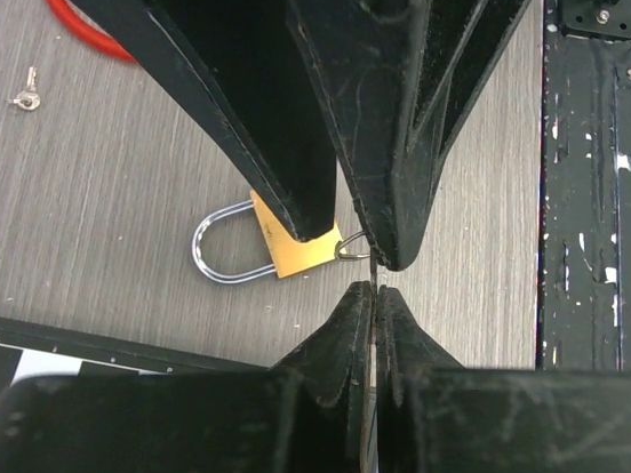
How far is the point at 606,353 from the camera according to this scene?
0.342m

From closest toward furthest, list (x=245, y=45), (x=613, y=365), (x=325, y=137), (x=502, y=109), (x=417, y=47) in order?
(x=417, y=47), (x=245, y=45), (x=325, y=137), (x=613, y=365), (x=502, y=109)

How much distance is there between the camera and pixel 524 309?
35.1 centimetres

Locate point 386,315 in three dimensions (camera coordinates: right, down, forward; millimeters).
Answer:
(17, 18, 112)

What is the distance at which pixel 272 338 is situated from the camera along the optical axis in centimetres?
34.8

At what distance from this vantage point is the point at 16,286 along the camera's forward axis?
35.7 centimetres

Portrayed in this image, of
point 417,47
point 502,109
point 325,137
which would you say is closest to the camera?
point 417,47

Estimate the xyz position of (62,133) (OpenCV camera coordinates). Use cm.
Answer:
(-18.0, -7.5, 37.9)

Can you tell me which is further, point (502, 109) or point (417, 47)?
point (502, 109)

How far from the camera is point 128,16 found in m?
0.079

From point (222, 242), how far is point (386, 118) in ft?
0.977

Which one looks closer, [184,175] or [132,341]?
[132,341]

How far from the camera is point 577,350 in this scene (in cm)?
34.3

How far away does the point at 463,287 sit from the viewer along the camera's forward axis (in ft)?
1.164

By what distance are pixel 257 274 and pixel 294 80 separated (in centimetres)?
25.2

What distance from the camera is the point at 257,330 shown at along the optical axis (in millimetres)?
349

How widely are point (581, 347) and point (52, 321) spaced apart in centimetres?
37.1

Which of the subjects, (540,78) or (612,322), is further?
(540,78)

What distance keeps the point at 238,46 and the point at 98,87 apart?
340 mm

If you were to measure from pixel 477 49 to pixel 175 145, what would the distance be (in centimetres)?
30.8

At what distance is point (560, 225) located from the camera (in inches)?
14.30

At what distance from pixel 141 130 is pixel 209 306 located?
0.140 m

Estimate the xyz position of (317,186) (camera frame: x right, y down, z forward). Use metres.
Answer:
(0.001, -0.012, 0.123)
